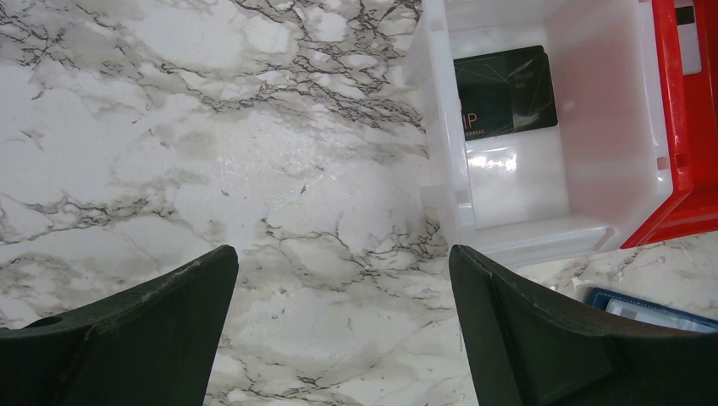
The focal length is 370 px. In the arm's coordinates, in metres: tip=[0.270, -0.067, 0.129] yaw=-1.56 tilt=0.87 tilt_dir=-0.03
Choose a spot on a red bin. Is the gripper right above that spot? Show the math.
Red bin: at (686, 169)
Spot straight below the gripper: (343, 233)
Gap right in the picture ≈ 0.183 m
Gap up in the picture ≈ 0.038 m
Picture right, in the arm's axes = (cos(yaw), sin(yaw)) = (cos(-1.56), sin(-1.56)) = (0.011, -1.000)
Picture up, in the arm's axes = (-sin(yaw), cos(yaw)) = (1.000, 0.011)
Move = gap right × picture right + gap up × picture up = 0.183 × (0.011, -1.000) + 0.038 × (1.000, 0.011) = (0.040, -0.183) m
Goal = tip + move = (0.270, -0.067) + (0.040, -0.183) = (0.310, -0.250) m
Length of the move = √(0.040² + (-0.183)²) = 0.187 m
Lined up (within 0.02 m)? 0.187 ≥ 0.02, so no
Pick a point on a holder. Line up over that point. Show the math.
Holder: at (652, 309)
Spot straight below the gripper: (343, 233)
Gap right in the picture ≈ 0.231 m
Gap up in the picture ≈ -0.060 m
Picture right, in the arm's axes = (cos(yaw), sin(yaw)) = (cos(-1.56), sin(-1.56)) = (0.011, -1.000)
Picture up, in the arm's axes = (-sin(yaw), cos(yaw)) = (1.000, 0.011)
Move = gap right × picture right + gap up × picture up = 0.231 × (0.011, -1.000) + (-0.060) × (1.000, 0.011) = (-0.057, -0.232) m
Goal = tip + move = (0.270, -0.067) + (-0.057, -0.232) = (0.213, -0.299) m
Length of the move = √((-0.057)² + (-0.232)²) = 0.239 m
Lined up already (within 0.02 m)? 0.239 ≥ 0.02, so no
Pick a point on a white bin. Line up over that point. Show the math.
White bin: at (441, 169)
Spot straight below the gripper: (343, 233)
Gap right in the picture ≈ 0.054 m
Gap up in the picture ≈ 0.039 m
Picture right, in the arm's axes = (cos(yaw), sin(yaw)) = (cos(-1.56), sin(-1.56)) = (0.011, -1.000)
Picture up, in the arm's axes = (-sin(yaw), cos(yaw)) = (1.000, 0.011)
Move = gap right × picture right + gap up × picture up = 0.054 × (0.011, -1.000) + 0.039 × (1.000, 0.011) = (0.040, -0.054) m
Goal = tip + move = (0.270, -0.067) + (0.040, -0.054) = (0.310, -0.121) m
Length of the move = √(0.040² + (-0.054)²) = 0.067 m
Lined up already (within 0.02 m)? 0.067 ≥ 0.02, so no
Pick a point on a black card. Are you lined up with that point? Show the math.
Black card: at (505, 90)
Spot straight below the gripper: (343, 233)
Gap right in the picture ≈ 0.117 m
Gap up in the picture ≈ 0.103 m
Picture right, in the arm's axes = (cos(yaw), sin(yaw)) = (cos(-1.56), sin(-1.56)) = (0.011, -1.000)
Picture up, in the arm's axes = (-sin(yaw), cos(yaw)) = (1.000, 0.011)
Move = gap right × picture right + gap up × picture up = 0.117 × (0.011, -1.000) + 0.103 × (1.000, 0.011) = (0.104, -0.116) m
Goal = tip + move = (0.270, -0.067) + (0.104, -0.116) = (0.374, -0.183) m
Length of the move = √(0.104² + (-0.116)²) = 0.156 m
Lined up (within 0.02 m)? 0.156 ≥ 0.02, so no
